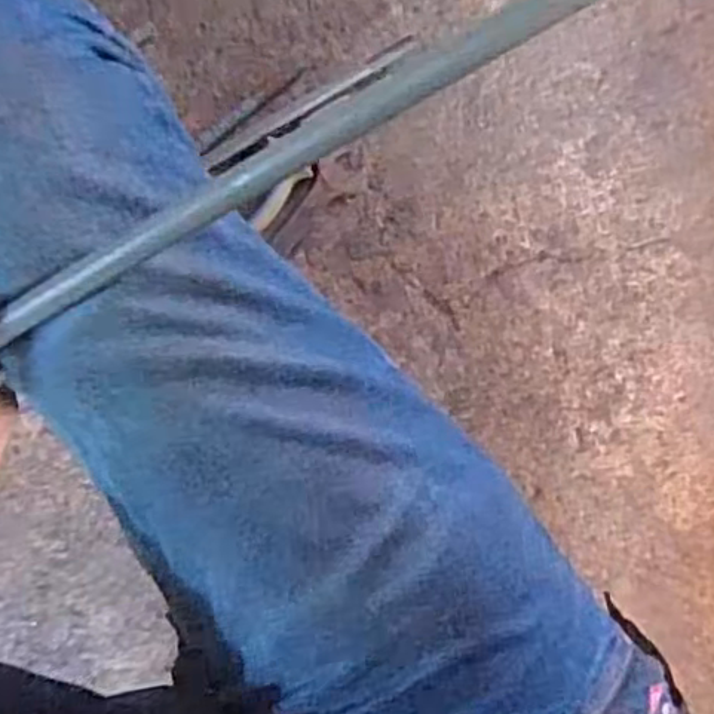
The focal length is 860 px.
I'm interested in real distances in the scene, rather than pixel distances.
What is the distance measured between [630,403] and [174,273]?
53.2 centimetres

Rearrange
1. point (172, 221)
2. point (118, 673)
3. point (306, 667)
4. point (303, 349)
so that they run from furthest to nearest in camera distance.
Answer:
point (118, 673) → point (306, 667) → point (303, 349) → point (172, 221)

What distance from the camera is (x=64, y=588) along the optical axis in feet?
2.44

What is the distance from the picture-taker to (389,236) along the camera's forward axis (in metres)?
0.74

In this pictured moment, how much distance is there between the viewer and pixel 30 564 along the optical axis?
2.430 ft

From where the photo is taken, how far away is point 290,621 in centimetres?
37.7

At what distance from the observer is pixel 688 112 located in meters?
0.75

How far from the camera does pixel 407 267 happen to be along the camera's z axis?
0.74 m

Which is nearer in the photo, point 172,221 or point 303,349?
point 172,221

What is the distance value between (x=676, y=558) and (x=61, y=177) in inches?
24.92

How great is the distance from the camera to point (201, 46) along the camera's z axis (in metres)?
0.74

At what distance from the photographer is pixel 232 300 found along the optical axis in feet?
1.09

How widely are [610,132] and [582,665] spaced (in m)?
0.49

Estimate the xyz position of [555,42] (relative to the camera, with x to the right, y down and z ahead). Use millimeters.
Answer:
(181, -288, 751)

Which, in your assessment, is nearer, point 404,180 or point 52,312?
point 52,312

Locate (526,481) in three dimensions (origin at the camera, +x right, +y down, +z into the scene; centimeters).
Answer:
(14.9, 10.9, 74.6)

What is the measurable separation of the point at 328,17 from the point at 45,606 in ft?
1.80

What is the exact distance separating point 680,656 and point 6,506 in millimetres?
578

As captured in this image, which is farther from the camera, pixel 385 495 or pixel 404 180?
pixel 404 180

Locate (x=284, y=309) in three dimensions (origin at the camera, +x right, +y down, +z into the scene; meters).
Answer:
(-0.028, -0.019, 0.348)

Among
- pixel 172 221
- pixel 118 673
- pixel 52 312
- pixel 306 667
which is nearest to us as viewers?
pixel 172 221

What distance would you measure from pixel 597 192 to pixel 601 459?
0.24 meters

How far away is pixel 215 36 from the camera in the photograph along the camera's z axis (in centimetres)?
74.4
